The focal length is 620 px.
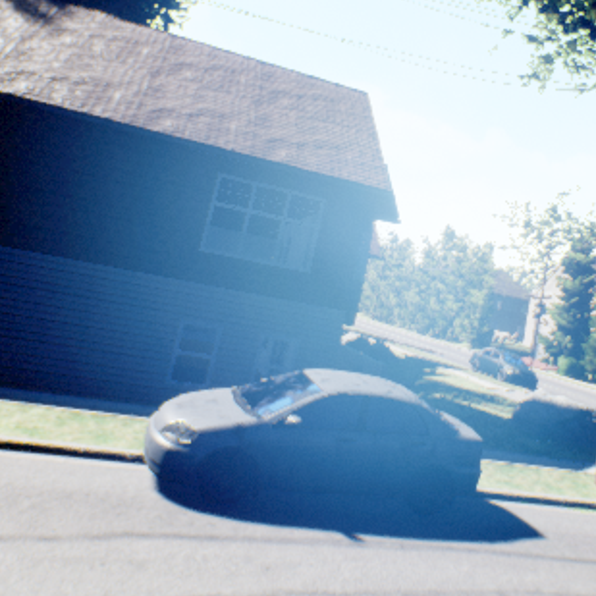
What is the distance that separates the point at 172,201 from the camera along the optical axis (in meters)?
16.1

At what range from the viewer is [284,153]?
16.7m

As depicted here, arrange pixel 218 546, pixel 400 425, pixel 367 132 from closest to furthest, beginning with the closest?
pixel 218 546 < pixel 400 425 < pixel 367 132

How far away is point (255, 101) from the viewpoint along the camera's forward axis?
18.6 metres

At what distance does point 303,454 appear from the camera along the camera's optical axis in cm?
889

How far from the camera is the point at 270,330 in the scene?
1671 cm

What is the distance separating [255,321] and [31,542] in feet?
32.9

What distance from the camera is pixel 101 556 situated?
22.3 feet

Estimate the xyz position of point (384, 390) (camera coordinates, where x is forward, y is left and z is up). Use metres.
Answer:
(9.57, -1.37, -1.34)

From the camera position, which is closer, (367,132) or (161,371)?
(161,371)

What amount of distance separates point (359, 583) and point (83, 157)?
40.4 feet

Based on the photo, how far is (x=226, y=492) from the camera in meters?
8.85

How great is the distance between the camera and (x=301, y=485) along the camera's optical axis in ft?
29.5

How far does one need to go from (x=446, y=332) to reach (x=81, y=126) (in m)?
62.3

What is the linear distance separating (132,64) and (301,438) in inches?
535

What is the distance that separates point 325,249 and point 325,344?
2.51 meters

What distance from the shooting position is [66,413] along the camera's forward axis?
11483 millimetres

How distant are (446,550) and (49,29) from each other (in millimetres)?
17432

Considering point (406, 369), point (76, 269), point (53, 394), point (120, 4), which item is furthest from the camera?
point (120, 4)

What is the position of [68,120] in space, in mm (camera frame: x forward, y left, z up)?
(15605, 5457, 4417)

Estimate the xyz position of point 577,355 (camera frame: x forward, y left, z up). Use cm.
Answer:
(4826, -2272, -463)

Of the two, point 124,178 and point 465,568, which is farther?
point 124,178

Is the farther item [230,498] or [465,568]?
[230,498]
